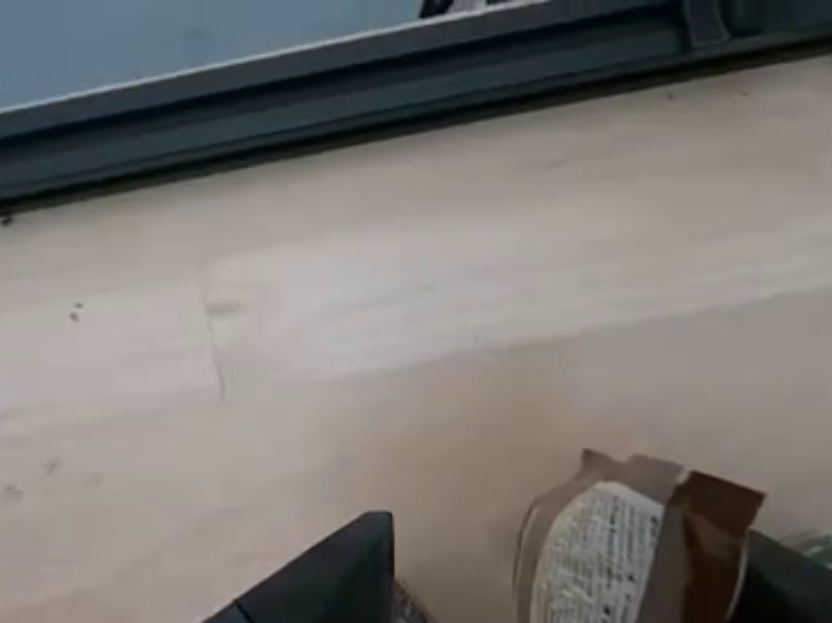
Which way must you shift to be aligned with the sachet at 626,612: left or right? I'd say right.
